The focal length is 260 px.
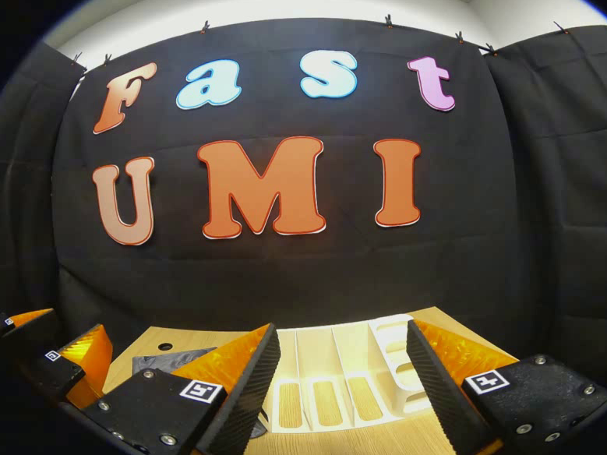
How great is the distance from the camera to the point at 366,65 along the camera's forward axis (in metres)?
0.637

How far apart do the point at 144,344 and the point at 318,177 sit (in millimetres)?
811

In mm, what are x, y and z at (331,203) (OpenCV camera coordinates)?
(80, -77, 702)

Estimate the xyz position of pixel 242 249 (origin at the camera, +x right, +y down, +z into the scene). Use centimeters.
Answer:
(-17.6, 7.3, 70.1)

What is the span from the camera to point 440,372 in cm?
6.9

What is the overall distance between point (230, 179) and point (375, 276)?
0.560m

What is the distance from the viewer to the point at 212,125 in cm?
62.3

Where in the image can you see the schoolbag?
(167, 361)

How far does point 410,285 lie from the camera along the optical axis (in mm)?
795

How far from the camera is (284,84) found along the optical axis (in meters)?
0.624

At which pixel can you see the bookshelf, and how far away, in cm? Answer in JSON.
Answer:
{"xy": [339, 387], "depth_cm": 46.2}

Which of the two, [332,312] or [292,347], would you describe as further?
[332,312]

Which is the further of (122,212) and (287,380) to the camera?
(122,212)

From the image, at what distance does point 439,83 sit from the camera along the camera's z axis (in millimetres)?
675

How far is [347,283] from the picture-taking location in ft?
2.486

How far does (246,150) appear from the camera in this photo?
0.649 meters

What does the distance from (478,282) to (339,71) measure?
1.064 m

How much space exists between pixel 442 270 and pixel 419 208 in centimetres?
29.6

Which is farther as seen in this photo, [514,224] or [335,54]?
[514,224]
